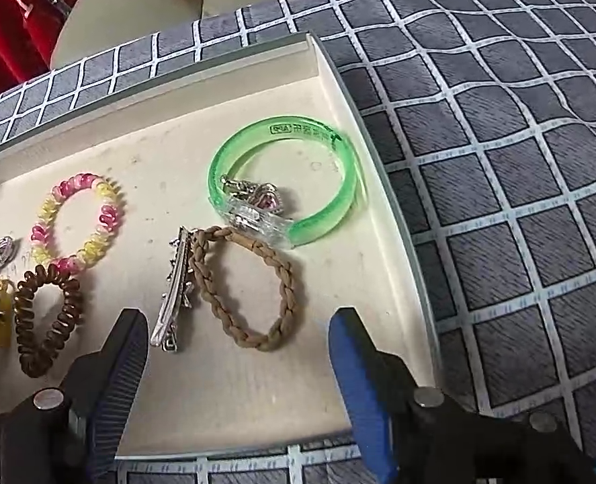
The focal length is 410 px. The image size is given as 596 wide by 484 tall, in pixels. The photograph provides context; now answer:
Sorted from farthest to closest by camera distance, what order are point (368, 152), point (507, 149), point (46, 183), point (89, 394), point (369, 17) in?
point (369, 17) > point (46, 183) > point (507, 149) > point (368, 152) > point (89, 394)

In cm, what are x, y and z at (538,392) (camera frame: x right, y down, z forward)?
(10.2, 6.3, 14.3)

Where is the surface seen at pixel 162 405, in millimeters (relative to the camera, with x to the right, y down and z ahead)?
(-57, 73, 166)

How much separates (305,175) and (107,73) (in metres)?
0.225

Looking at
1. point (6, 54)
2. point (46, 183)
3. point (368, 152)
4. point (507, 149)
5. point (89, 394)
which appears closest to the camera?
point (89, 394)

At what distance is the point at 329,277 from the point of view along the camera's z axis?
0.604 feet

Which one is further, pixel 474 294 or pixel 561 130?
pixel 561 130

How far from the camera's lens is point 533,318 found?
15.9cm

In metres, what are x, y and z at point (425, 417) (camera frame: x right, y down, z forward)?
(0.027, 0.036, 0.077)

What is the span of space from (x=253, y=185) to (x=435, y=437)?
0.158 meters

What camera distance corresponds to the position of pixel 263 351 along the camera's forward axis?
17.2cm

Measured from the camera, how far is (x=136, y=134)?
25.4 centimetres

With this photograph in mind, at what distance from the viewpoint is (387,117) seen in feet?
0.738

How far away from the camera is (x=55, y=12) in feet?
1.968

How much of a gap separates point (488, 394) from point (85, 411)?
0.477ft

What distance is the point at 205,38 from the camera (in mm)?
304

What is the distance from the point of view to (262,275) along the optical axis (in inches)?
7.43

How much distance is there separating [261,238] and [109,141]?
0.475ft

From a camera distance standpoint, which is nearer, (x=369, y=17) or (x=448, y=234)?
(x=448, y=234)

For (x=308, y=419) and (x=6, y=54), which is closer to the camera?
(x=308, y=419)

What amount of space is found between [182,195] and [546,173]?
19.9 cm

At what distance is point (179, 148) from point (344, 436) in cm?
18.4

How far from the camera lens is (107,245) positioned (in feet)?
0.694
